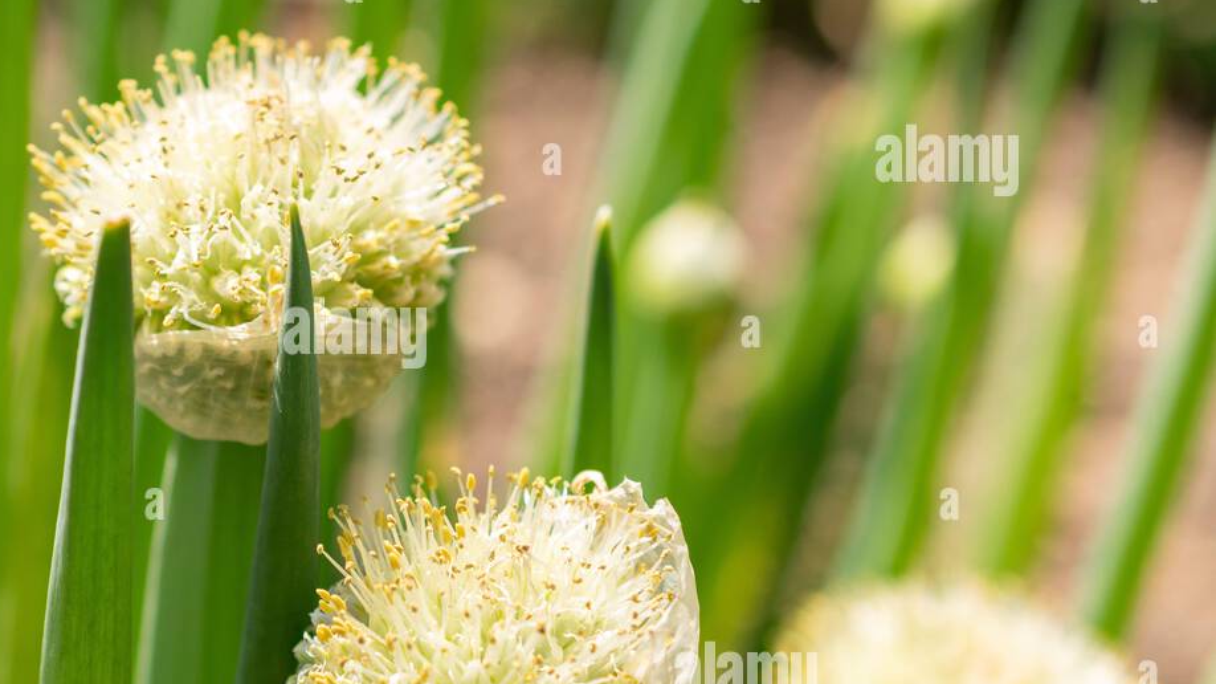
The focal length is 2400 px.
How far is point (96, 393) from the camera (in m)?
0.256
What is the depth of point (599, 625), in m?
0.268
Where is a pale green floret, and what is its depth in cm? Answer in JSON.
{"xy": [239, 218], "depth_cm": 27.8}
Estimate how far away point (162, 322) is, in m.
0.276
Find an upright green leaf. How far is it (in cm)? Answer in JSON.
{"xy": [273, 636], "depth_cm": 26.8}
